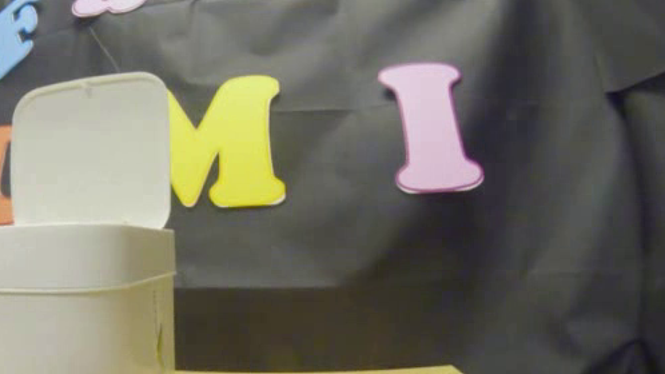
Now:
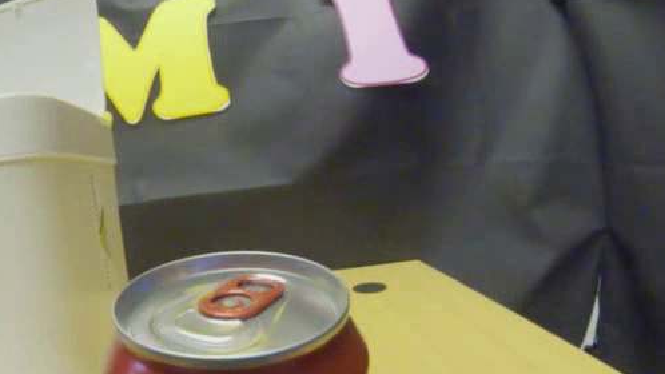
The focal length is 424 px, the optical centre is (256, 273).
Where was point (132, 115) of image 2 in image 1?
[189, 198]
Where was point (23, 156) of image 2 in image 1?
[94, 289]
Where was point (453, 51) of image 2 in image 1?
[509, 154]
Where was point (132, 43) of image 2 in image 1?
[195, 122]
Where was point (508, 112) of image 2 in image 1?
[554, 221]
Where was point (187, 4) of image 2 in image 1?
[252, 86]
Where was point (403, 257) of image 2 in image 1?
[437, 361]
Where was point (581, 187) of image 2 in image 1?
[617, 296]
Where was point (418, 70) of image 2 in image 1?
[473, 177]
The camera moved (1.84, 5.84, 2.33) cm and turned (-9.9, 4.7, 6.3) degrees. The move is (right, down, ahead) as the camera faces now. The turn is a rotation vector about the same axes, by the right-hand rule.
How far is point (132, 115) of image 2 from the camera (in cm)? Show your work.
Match in image 1: (189, 198)
Lens distortion: too large to triangulate
Estimated depth ≈ 77.7 cm
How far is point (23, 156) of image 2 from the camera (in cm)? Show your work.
Match in image 1: (94, 289)
Lens distortion: too large to triangulate
Estimated depth ≈ 22.1 cm
